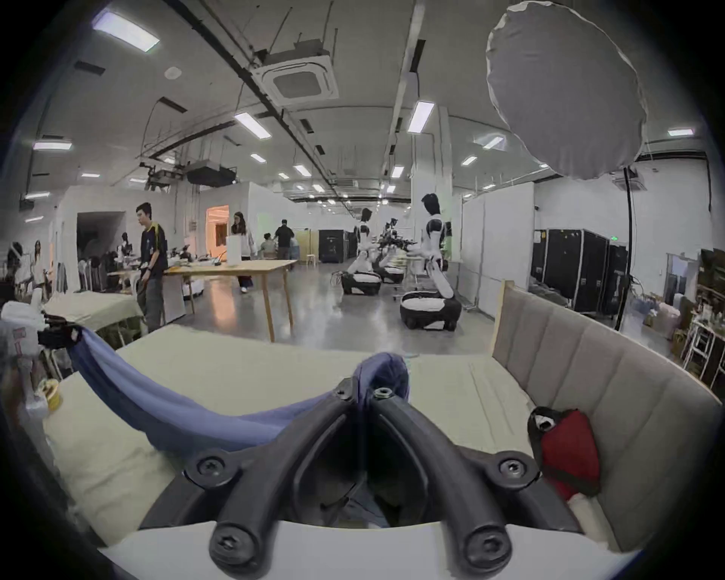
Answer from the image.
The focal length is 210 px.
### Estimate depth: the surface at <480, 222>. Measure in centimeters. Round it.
284 cm.

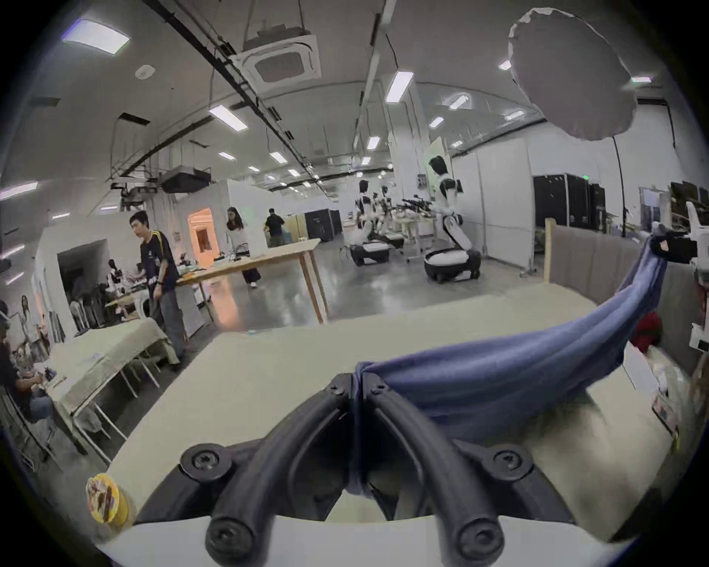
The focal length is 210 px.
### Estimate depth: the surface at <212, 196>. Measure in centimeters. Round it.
550 cm.

